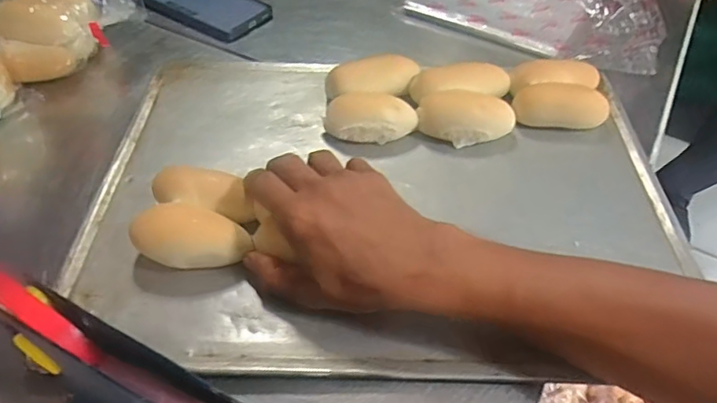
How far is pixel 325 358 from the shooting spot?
0.333 metres

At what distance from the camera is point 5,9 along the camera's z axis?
1.588ft

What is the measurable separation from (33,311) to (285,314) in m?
0.176

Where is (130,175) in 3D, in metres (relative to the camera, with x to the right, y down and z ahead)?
(-0.187, -0.022, 0.432)

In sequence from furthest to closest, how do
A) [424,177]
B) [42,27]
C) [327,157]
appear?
[42,27]
[424,177]
[327,157]

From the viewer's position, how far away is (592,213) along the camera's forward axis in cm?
42.2

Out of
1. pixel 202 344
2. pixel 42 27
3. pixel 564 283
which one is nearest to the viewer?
pixel 564 283

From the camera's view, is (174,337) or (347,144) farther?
(347,144)

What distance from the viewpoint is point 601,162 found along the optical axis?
46.1 cm

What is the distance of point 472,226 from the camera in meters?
0.421

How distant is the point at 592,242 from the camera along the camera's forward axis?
15.67 inches

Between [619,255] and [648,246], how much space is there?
2.7cm

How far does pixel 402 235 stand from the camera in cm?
32.6

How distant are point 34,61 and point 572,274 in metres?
0.505

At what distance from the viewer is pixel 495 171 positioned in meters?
0.449

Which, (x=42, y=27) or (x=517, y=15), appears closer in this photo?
(x=42, y=27)

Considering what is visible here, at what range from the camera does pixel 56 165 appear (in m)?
0.556

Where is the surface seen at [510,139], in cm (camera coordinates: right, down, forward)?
(13.7, -5.6, 47.5)

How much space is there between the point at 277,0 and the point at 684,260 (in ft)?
1.656

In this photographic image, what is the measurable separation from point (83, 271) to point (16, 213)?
244 millimetres

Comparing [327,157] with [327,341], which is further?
[327,157]

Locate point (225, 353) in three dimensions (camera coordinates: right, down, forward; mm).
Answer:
(-85, 97, 335)

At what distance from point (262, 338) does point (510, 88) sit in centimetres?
32.4
